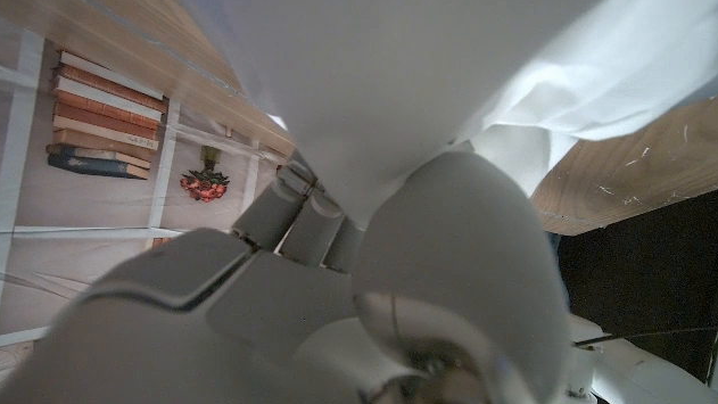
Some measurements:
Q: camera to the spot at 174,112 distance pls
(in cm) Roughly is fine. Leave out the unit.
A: 50
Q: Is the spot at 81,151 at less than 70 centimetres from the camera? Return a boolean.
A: True
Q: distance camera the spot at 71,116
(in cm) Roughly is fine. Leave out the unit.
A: 40
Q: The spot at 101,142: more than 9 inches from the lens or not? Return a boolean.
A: True
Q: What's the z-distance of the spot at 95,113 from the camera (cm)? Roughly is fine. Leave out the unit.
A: 42
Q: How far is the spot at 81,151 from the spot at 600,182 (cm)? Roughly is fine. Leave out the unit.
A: 70
